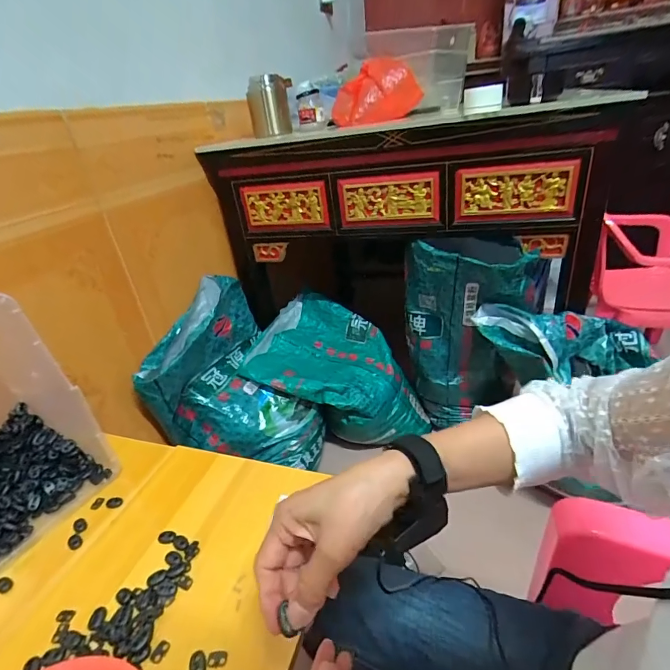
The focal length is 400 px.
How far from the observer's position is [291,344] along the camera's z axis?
1249 mm

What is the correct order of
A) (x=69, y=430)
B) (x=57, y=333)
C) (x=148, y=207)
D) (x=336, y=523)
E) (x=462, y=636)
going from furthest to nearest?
(x=148, y=207)
(x=57, y=333)
(x=69, y=430)
(x=462, y=636)
(x=336, y=523)

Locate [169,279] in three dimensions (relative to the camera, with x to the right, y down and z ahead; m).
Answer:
(-0.412, -0.138, 0.993)

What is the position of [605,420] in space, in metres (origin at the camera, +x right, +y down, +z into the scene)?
(0.210, 0.067, 0.310)

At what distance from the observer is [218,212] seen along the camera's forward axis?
116.3 centimetres

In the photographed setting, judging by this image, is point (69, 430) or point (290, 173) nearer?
point (69, 430)

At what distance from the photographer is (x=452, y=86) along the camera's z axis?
0.948 metres

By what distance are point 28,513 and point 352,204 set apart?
0.873 metres

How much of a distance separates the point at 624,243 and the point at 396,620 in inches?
43.59

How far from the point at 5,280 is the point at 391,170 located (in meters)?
0.782

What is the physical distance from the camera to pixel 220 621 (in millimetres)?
404

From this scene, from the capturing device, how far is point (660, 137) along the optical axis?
1.422m

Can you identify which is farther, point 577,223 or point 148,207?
point 148,207

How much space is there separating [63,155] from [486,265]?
35.03 inches

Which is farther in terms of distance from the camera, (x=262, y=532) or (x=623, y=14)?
(x=623, y=14)

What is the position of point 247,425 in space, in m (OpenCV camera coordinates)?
(-0.233, 0.240, 1.062)

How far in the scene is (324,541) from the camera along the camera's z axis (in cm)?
27.3

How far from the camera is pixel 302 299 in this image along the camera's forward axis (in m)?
1.333

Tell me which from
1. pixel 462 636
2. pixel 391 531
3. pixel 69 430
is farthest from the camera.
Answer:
pixel 69 430

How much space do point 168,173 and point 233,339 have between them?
46.1cm

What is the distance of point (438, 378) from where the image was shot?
1160mm

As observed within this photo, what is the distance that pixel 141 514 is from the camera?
54.3cm

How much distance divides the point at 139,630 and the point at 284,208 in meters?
0.930
